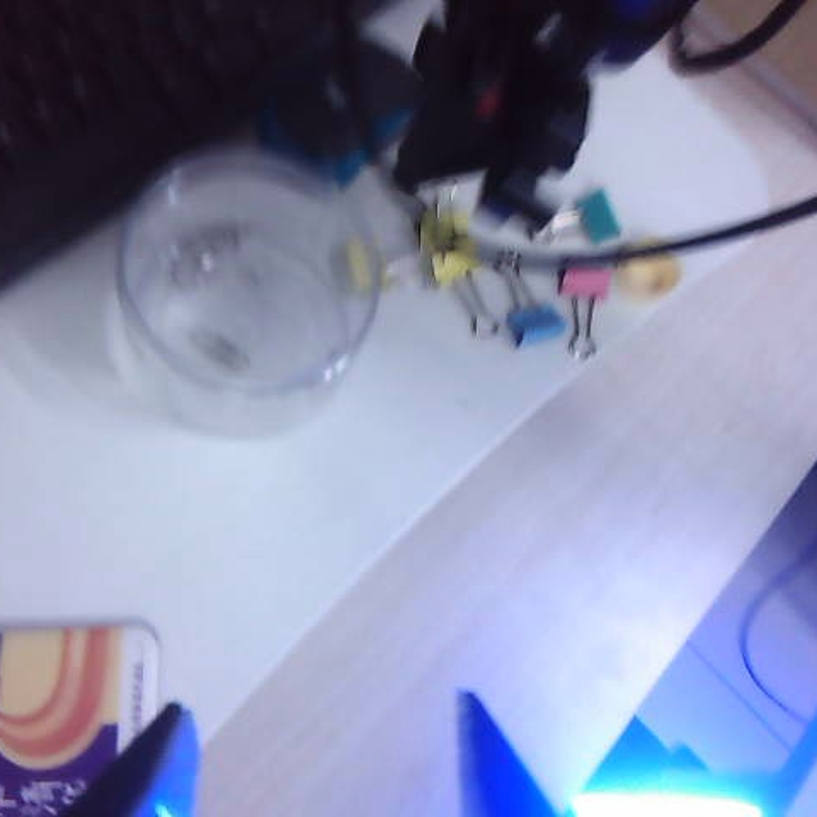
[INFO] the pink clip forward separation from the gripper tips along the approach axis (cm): 32.2
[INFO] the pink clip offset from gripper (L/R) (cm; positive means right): 10.0
